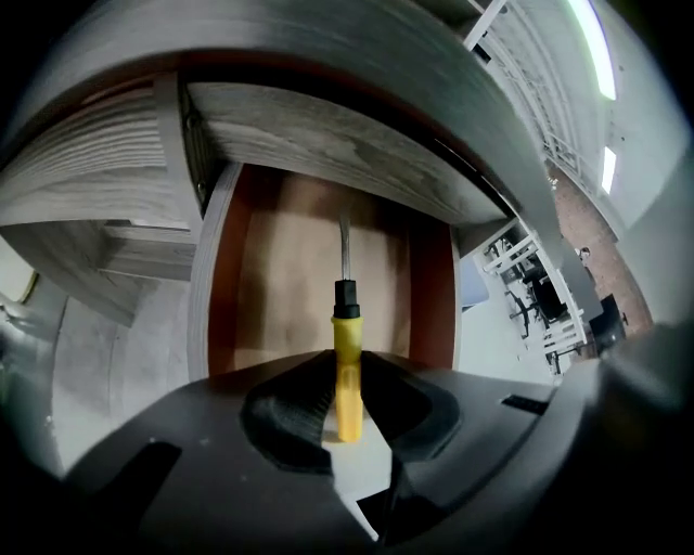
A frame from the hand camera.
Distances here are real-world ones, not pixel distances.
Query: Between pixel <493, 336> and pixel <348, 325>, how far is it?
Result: The distance is about 72.2 in.
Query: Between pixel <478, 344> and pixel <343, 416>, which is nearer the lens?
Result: That would be pixel <343, 416>.
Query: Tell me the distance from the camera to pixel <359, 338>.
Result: Looks like 4.1 in.
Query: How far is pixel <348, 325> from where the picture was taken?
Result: Close to 4.0 in.
